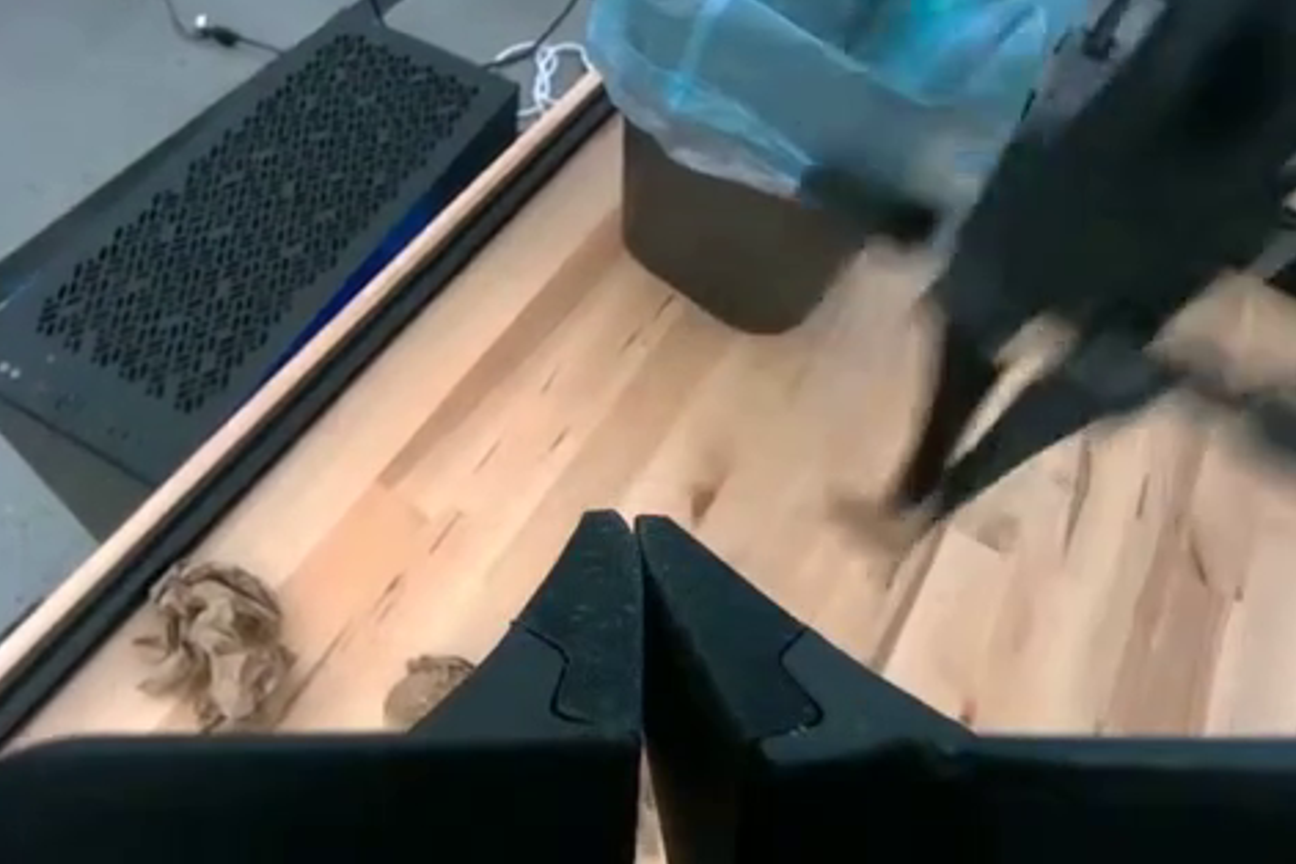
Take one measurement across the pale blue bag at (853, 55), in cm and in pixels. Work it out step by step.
Real size ≈ 23.5 cm
Edge pixels: (590, 55), (1046, 55)
Apparent size = 1046 − 590 = 456 px
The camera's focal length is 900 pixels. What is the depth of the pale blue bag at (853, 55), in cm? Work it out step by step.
Distance from the camera = focal length × real size ÷ apparent size = 900 × 23.5 ÷ 456 = 46.4 cm
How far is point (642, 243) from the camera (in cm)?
63.2
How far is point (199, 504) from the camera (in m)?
0.508
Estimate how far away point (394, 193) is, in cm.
92.1
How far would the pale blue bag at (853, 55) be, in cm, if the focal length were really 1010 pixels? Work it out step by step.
Distance from the camera = focal length × real size ÷ apparent size = 1010 × 23.5 ÷ 456 = 52.1 cm
